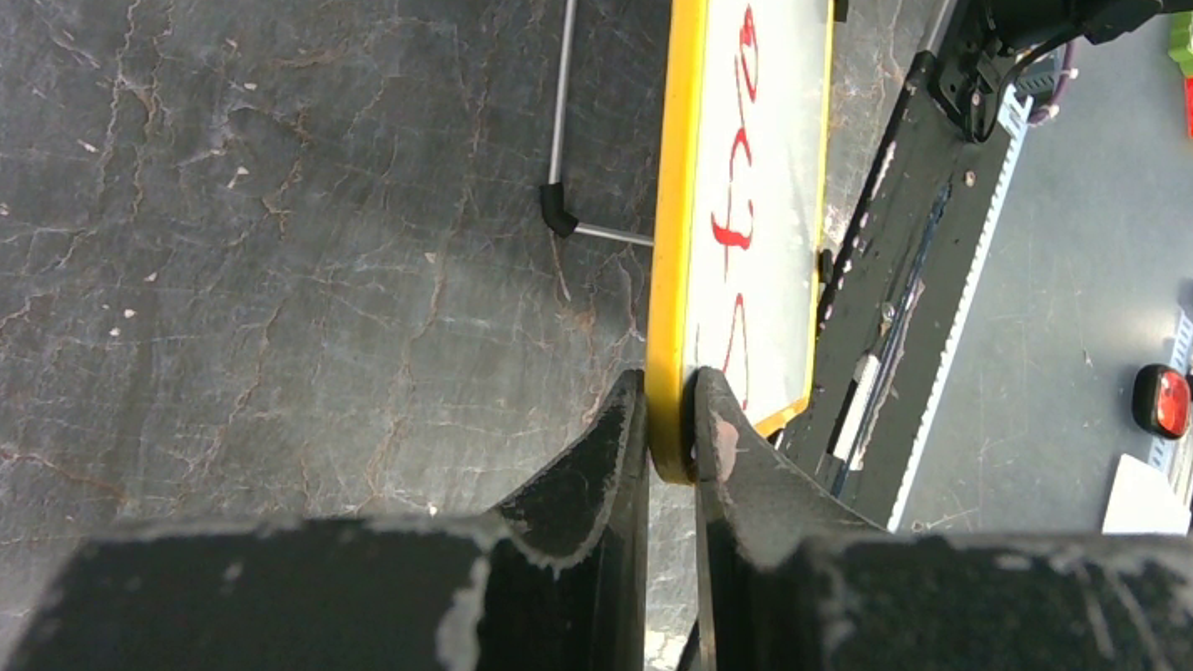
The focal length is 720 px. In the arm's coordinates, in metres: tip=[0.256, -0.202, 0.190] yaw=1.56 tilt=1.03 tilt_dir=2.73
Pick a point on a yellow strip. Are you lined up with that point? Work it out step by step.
Yellow strip: pixel (666, 246)
Spot straight below the gripper: (435, 352)
Gap right in the image ≈ -0.011 m (measured parallel to the ground, though from here the point appears right of the landing spot)
Gap up in the image ≈ 0.027 m
Image right, in the arm's axes = (cos(yaw), sin(yaw)) = (cos(1.56), sin(1.56)) = (0.011, 1.000)
Image up, in the arm's axes = (-sin(yaw), cos(yaw)) = (-1.000, 0.011)
Move = gap right · image right + gap up · image up = -0.011 · (0.011, 1.000) + 0.027 · (-1.000, 0.011) = (-0.027, -0.011) m
New position = tip + move = (0.256, -0.202) + (-0.027, -0.011) = (0.229, -0.213) m
Distance to move = √((-0.027)² + (-0.011)²) = 0.029 m
Lined up (within 0.02 m)? 0.029 ≥ 0.02, so no
